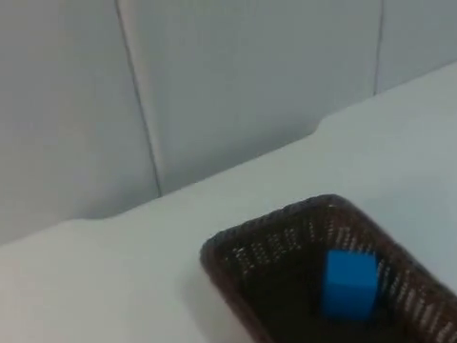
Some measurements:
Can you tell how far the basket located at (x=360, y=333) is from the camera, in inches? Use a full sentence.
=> The camera sees the basket located at (x=360, y=333) at a depth of 24 inches.
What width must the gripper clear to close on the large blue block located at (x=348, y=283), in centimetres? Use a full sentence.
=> The width across the large blue block located at (x=348, y=283) works out to 6 centimetres.
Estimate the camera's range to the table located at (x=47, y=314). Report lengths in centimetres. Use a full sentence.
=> From the lens, the table located at (x=47, y=314) is about 65 centimetres away.
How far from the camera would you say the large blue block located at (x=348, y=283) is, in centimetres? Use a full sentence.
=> From the lens, the large blue block located at (x=348, y=283) is about 58 centimetres away.
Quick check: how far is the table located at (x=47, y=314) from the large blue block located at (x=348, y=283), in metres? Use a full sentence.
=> In the real scene, the table located at (x=47, y=314) and the large blue block located at (x=348, y=283) are separated by 0.33 metres, point to point.
